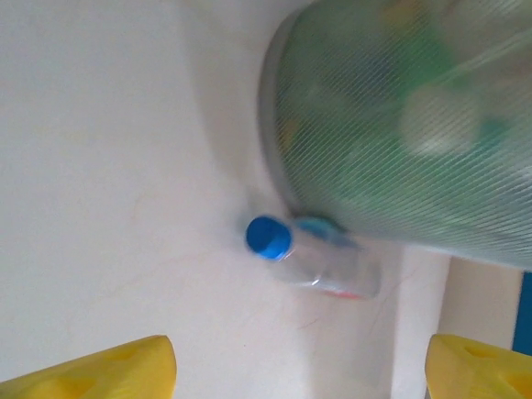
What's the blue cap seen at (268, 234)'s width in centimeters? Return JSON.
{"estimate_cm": 3.4}
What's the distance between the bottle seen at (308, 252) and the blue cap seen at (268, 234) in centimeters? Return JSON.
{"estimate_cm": 4.3}
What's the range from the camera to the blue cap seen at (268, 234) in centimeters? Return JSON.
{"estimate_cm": 25.2}
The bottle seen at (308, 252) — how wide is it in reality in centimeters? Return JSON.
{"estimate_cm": 5.6}
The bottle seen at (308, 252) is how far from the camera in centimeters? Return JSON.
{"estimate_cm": 28.0}
